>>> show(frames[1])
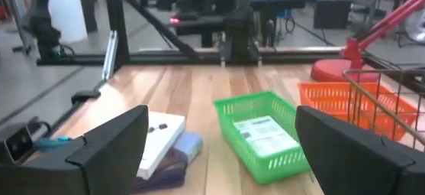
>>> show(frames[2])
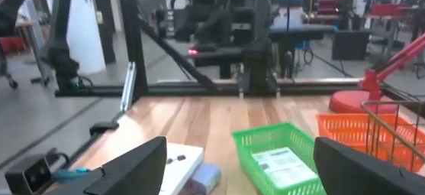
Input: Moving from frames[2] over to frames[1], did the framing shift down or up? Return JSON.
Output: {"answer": "down"}
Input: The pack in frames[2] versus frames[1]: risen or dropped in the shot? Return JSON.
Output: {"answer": "dropped"}
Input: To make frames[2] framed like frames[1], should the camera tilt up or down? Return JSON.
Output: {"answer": "down"}
